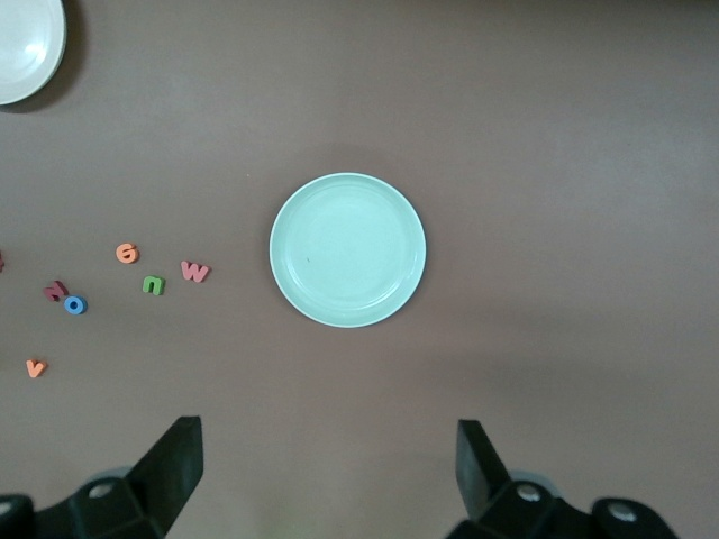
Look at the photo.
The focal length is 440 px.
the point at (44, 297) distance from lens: 59 centimeters
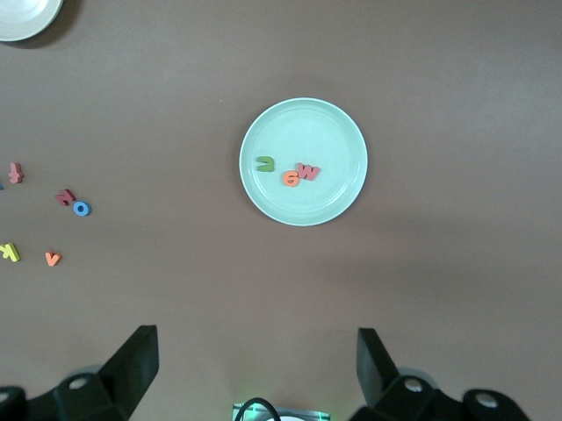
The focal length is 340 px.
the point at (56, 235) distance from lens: 59 centimeters
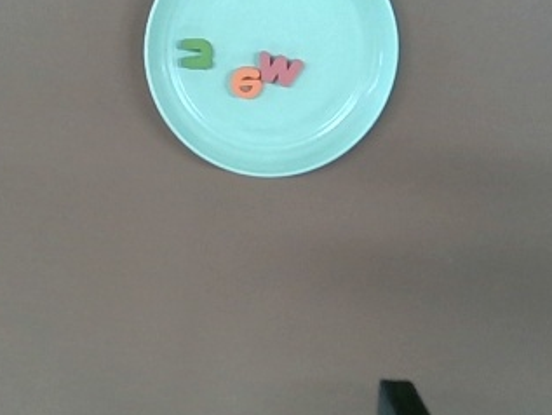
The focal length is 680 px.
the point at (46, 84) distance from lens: 54 centimeters
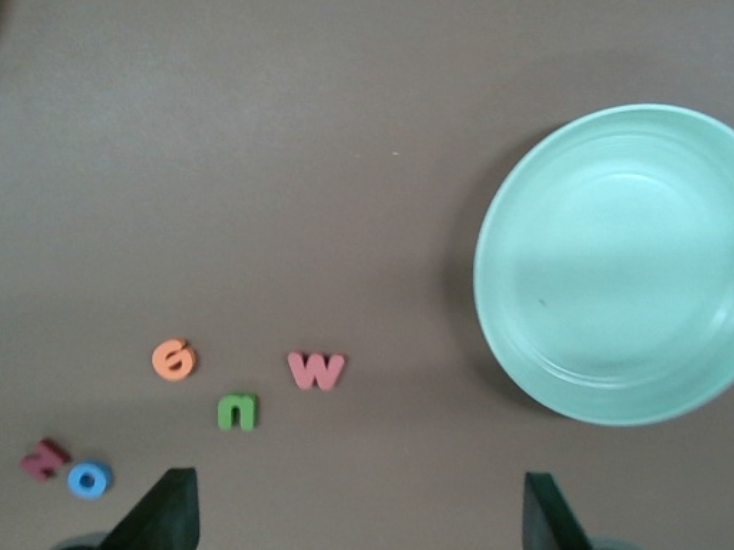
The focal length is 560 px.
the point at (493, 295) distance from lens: 34 centimeters
